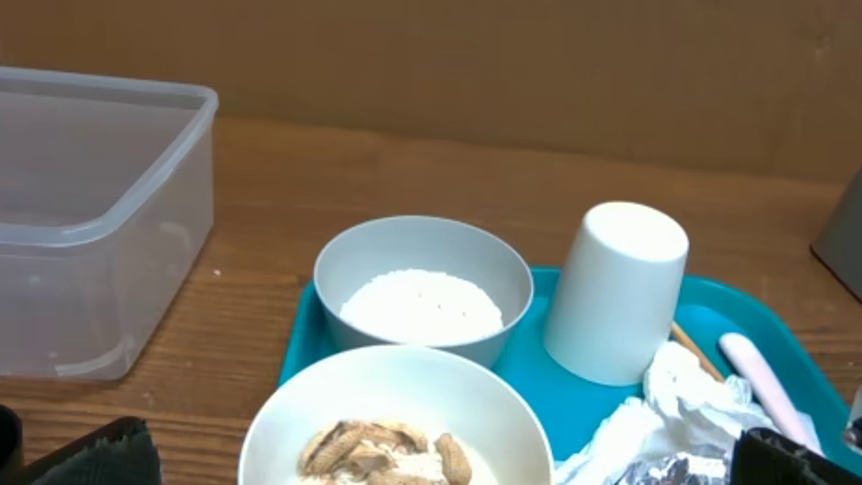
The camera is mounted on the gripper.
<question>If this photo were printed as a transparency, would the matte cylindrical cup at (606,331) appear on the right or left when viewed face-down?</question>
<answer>Left</answer>
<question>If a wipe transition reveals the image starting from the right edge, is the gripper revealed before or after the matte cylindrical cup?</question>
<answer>After</answer>
